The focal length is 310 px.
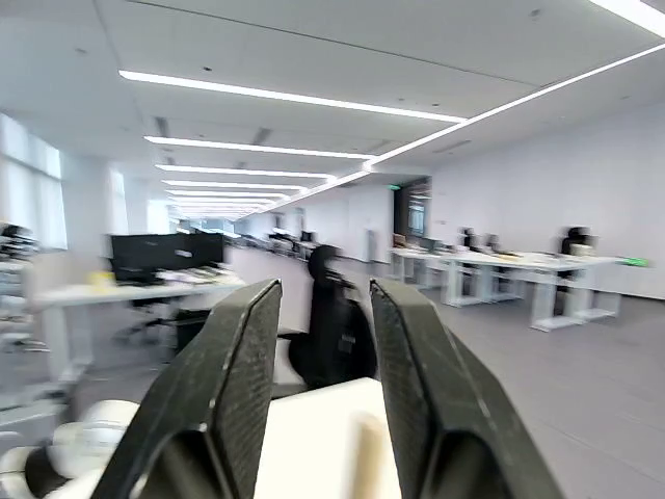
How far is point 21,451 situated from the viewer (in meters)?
0.34

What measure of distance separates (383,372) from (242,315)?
0.04 meters

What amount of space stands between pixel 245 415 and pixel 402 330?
3.8 centimetres

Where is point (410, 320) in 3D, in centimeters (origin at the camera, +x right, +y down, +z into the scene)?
(1.8, 1.1, 6.9)

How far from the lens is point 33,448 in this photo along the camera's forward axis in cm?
34.2

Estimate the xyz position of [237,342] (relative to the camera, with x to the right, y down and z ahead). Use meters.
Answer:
(-0.019, 0.015, 0.067)

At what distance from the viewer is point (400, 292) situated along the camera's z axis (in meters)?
0.08

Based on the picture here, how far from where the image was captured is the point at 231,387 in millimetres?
61

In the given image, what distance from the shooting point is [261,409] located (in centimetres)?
7.5

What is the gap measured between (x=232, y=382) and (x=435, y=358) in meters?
0.04

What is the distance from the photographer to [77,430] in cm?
34.1

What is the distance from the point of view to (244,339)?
0.07m

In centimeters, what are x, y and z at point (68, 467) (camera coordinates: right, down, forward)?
(-27.7, 21.0, 33.1)

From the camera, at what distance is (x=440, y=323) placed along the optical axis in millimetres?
68

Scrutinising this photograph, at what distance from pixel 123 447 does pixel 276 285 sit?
0.05m

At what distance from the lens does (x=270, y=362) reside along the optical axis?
8.4cm
